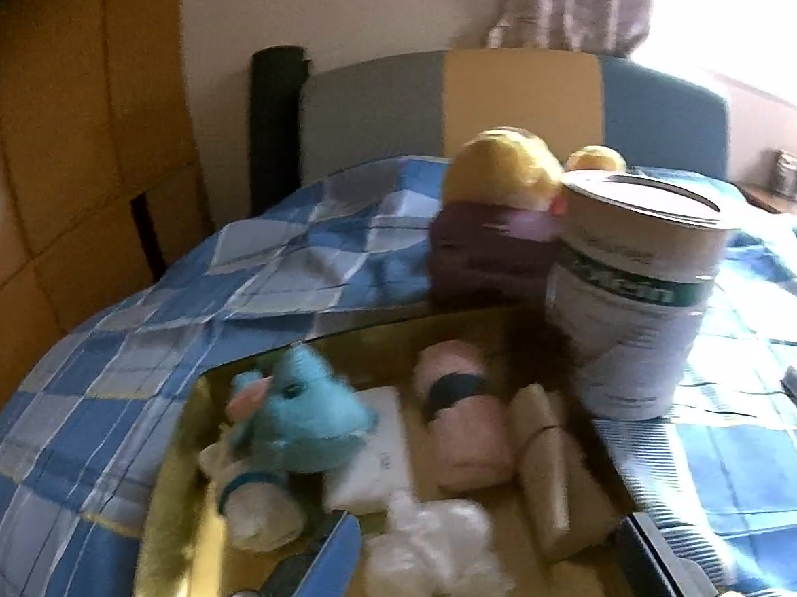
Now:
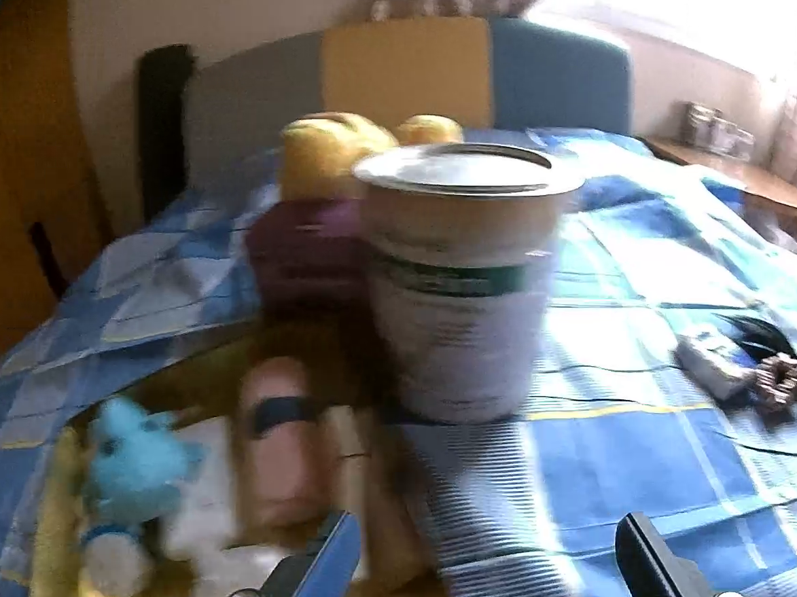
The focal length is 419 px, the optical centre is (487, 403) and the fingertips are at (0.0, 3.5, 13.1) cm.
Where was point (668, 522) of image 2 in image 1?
[785, 517]
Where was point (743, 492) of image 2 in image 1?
out of view
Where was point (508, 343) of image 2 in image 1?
[673, 351]
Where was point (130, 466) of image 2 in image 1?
[316, 412]
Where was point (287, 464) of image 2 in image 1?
[481, 431]
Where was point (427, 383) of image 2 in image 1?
[599, 378]
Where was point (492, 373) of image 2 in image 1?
[658, 376]
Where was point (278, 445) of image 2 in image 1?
[470, 414]
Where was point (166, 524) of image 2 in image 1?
[337, 478]
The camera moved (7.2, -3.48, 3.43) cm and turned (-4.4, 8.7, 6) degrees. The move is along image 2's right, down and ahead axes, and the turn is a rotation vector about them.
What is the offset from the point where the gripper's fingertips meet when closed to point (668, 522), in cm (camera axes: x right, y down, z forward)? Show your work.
In image 1: (785, 517)
Lens distortion: too large to triangulate
Depth by eye ≈ 24.5 cm
Right of the camera ≈ 11.8 cm
Down from the camera ≈ 7.7 cm
From the fingertips = (right, down, depth) - fingertips = (11.8, 7.7, 24.5) - (0.0, 3.5, 13.1) = (11.8, 4.2, 11.4) cm
Between the fingers? no
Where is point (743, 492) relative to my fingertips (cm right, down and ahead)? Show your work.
In image 1: out of view, so can't triangulate
Depth by eye ≈ 26.0 cm
Right of the camera ≈ 18.8 cm
Down from the camera ≈ 6.5 cm
From the fingertips = (right, down, depth) - fingertips = (18.8, 6.5, 26.0) - (0.0, 3.5, 13.1) = (18.8, 3.0, 12.9) cm
Between the fingers? no
